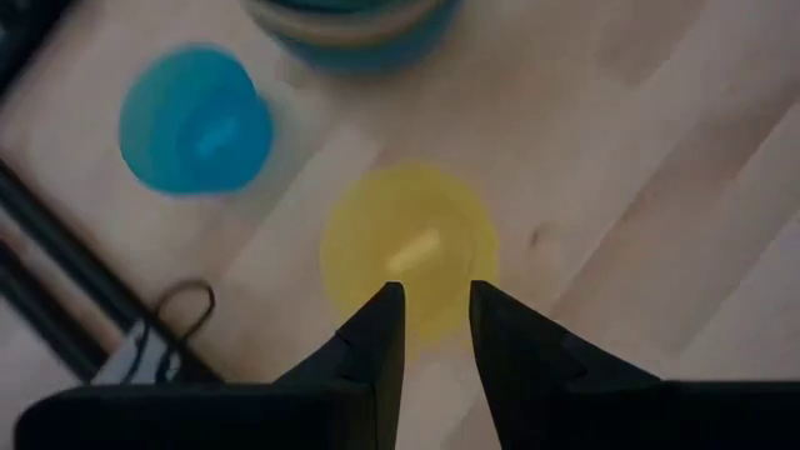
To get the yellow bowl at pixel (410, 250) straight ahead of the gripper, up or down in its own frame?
Down.
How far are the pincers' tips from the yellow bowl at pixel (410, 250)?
Approx. 20.1 cm.
